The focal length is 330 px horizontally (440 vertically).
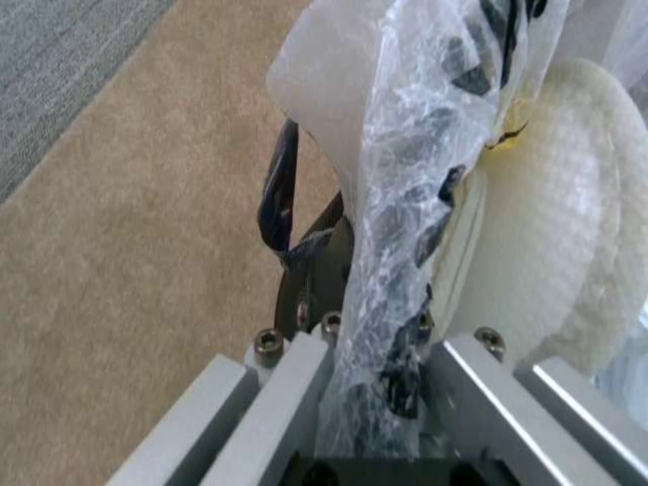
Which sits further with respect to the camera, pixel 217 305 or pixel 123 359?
pixel 217 305

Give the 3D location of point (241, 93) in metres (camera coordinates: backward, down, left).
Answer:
(-0.566, -0.196, 0.140)

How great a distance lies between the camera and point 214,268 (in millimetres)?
426

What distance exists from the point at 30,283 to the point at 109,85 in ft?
0.854

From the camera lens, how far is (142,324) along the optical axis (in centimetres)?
37.6

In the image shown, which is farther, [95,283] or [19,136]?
[19,136]

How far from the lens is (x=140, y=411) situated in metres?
0.343

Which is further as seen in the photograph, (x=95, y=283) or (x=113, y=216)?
(x=113, y=216)

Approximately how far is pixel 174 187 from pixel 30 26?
1.066 ft

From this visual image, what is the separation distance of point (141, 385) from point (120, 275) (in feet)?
0.346

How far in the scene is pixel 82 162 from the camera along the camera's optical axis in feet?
1.432

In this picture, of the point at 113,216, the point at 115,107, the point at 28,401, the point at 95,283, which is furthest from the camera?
the point at 115,107

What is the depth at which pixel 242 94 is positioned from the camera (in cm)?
56.5

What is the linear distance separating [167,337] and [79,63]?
1.237 feet

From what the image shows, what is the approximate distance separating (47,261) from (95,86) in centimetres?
23.4

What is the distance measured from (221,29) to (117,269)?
1.324 ft

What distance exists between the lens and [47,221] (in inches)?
15.49

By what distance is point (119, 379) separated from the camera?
34.8 centimetres

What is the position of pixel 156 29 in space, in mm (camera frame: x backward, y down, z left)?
(-578, -287, 295)

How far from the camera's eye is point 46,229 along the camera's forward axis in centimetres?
38.9

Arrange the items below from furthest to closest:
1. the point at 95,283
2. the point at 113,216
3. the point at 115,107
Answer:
1. the point at 115,107
2. the point at 113,216
3. the point at 95,283

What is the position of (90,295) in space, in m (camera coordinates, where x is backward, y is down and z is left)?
(-0.373, 0.044, 0.266)

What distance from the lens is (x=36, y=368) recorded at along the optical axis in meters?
0.332
